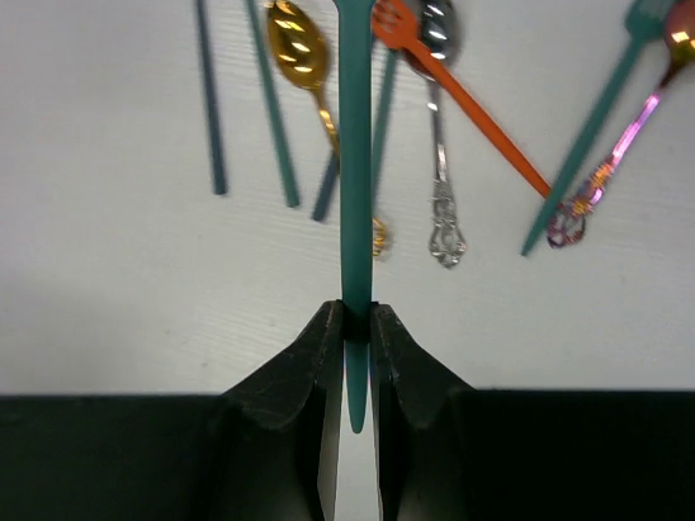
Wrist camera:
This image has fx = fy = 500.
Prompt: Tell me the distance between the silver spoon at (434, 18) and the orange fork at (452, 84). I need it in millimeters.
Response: approx 37 millimeters

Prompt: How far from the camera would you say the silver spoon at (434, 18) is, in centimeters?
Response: Around 27.0 centimeters.

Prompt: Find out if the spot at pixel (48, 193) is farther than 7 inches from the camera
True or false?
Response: true

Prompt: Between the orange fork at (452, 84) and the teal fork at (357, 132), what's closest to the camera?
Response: The teal fork is closer to the camera.

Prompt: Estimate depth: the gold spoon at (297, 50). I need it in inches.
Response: Maybe 11.5 inches.

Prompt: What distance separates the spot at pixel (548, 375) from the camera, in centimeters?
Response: It's about 28.7 centimeters away.

